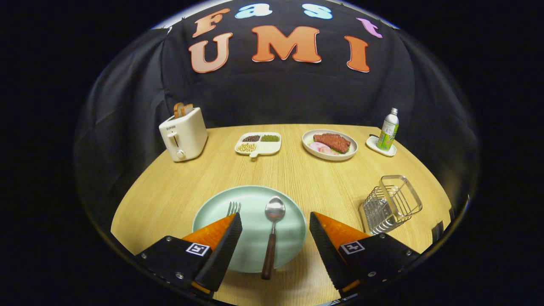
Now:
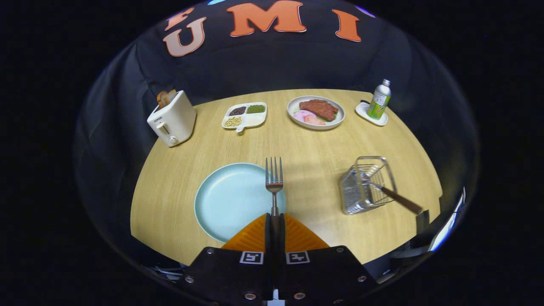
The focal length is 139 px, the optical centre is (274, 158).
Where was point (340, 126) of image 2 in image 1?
[353, 157]
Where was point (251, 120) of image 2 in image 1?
[265, 147]
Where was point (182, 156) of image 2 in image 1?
[187, 172]
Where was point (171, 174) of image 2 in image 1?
[171, 188]
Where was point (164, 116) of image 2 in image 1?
[177, 126]
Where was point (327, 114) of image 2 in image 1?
[341, 147]
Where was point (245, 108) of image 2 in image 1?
[259, 136]
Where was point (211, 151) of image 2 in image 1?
[220, 173]
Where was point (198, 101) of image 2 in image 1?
[211, 125]
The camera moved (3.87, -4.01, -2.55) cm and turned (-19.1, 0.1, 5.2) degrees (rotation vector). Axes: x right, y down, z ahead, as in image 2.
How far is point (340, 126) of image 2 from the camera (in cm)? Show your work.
Match in image 1: (353, 157)
Lens distortion: too large to triangulate
Depth ≈ 41.1 cm
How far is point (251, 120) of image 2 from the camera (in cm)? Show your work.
Match in image 1: (265, 147)
Lens distortion: too large to triangulate
Depth ≈ 45.4 cm
